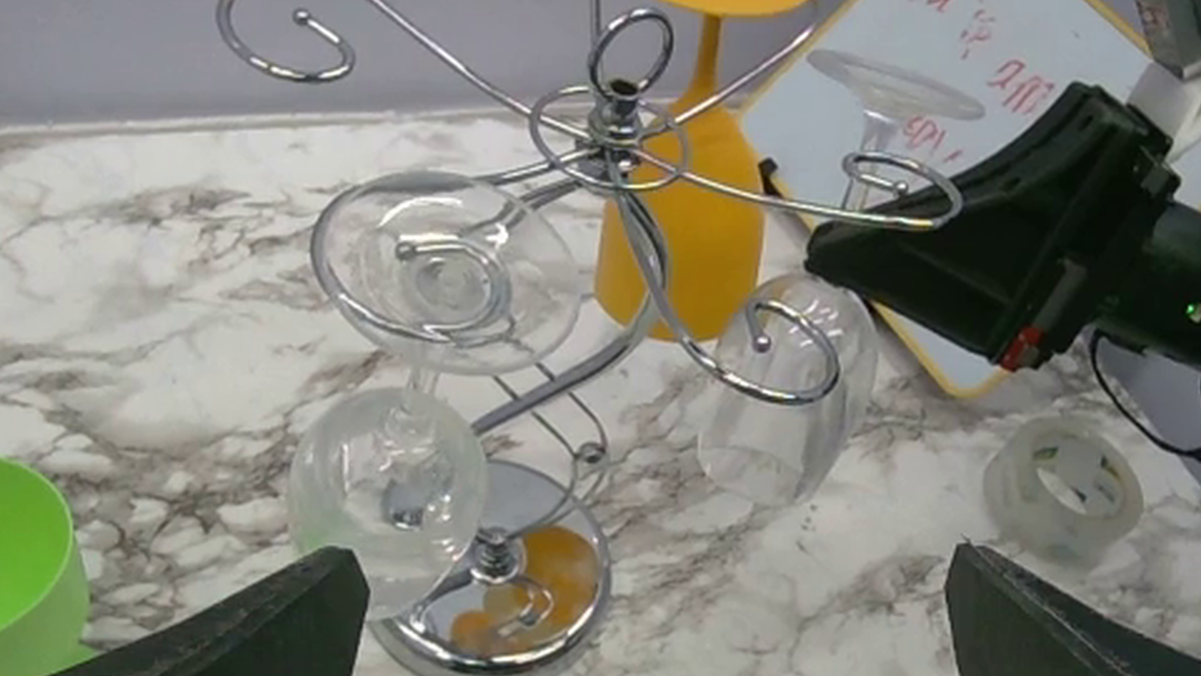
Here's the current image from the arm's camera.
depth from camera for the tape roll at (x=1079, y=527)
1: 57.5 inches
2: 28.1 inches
2: 28.1 inches

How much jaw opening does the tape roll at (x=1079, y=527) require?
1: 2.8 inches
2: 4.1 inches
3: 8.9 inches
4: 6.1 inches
2: 4.1 inches

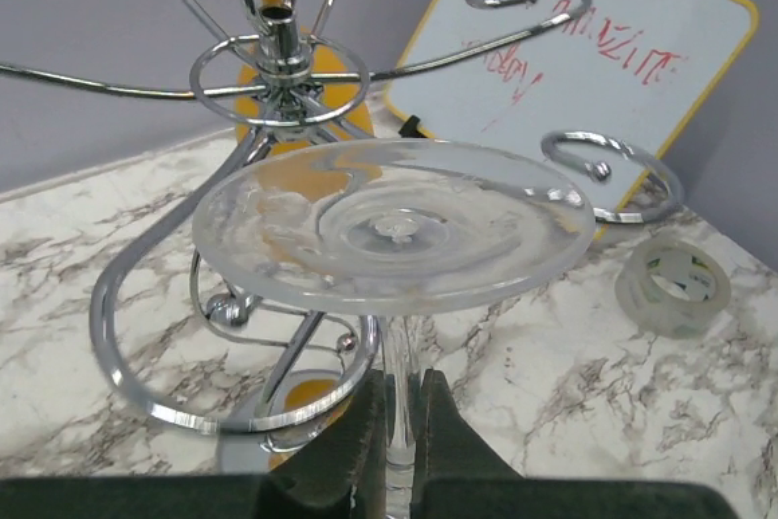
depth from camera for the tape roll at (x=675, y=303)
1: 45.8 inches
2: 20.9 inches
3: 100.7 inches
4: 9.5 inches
2: 20.9 inches

